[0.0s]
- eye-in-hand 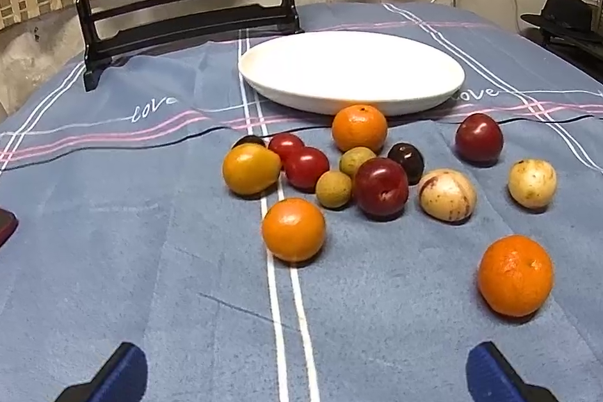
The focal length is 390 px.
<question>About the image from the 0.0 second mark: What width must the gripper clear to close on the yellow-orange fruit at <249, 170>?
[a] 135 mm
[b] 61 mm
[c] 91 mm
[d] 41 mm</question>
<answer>[d]</answer>
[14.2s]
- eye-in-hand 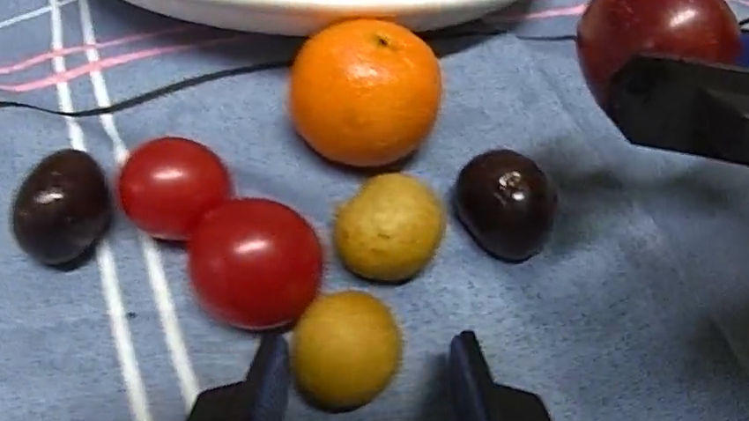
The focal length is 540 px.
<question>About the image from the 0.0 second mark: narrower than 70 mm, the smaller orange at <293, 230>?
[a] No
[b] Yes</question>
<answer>[b]</answer>
